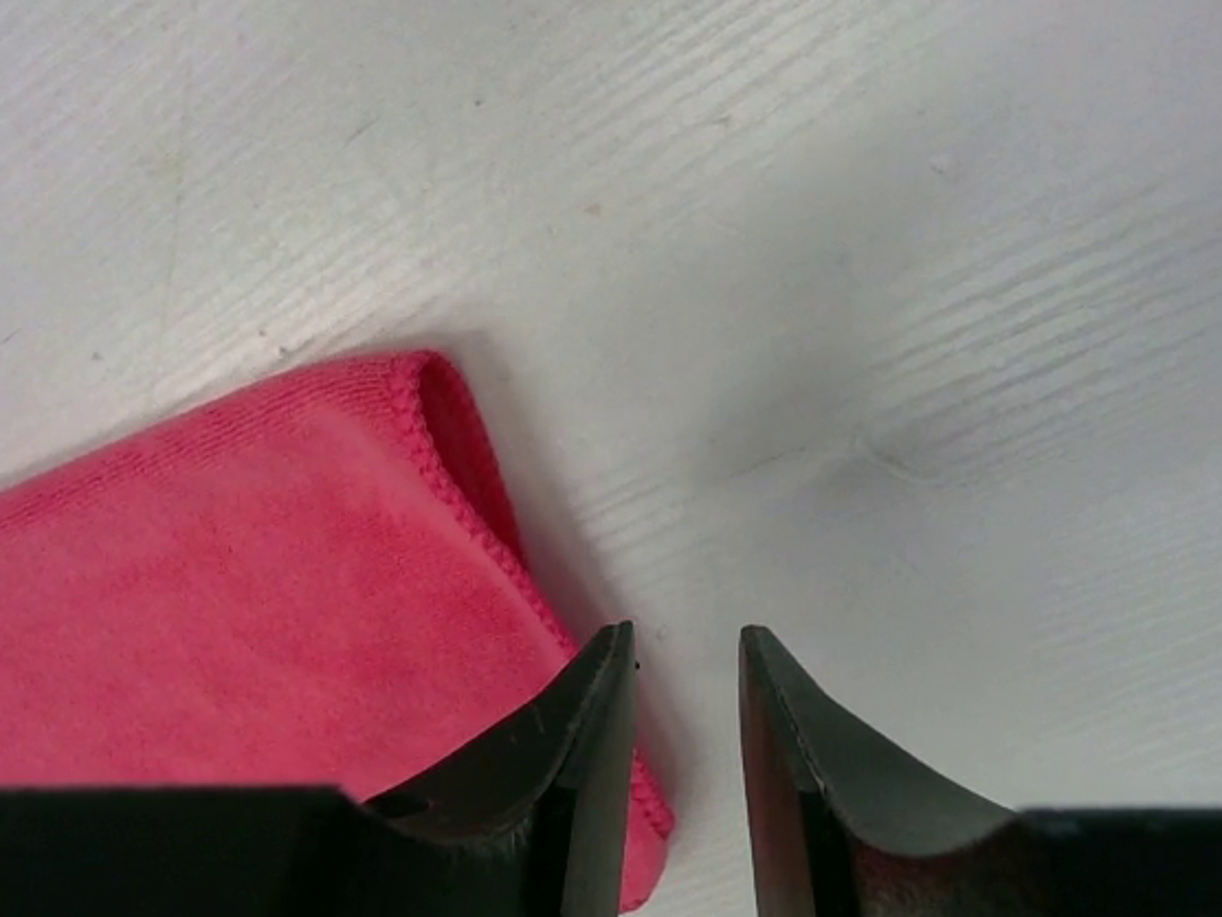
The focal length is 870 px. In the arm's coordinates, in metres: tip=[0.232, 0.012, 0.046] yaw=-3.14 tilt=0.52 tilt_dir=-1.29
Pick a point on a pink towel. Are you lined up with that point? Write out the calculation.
Pink towel: at (275, 588)
Going straight down, the gripper lands at: (714, 557)
Gap right in the picture ~ -0.100 m
Gap up in the picture ~ -0.011 m
Picture right, in the arm's axes = (cos(yaw), sin(yaw)) = (cos(-3.14), sin(-3.14)) = (-1.000, -0.002)
Picture up, in the arm's axes = (-sin(yaw), cos(yaw)) = (0.002, -1.000)
Move = gap right * picture right + gap up * picture up = -0.100 * (-1.000, -0.002) + (-0.011) * (0.002, -1.000) = (0.100, 0.011) m
New position = tip + move = (0.232, 0.012) + (0.100, 0.011) = (0.332, 0.023) m
Distance to move = sqrt(0.100**2 + 0.011**2) = 0.101 m
Lined up (within 0.02 m)? 0.101 >= 0.02, so no
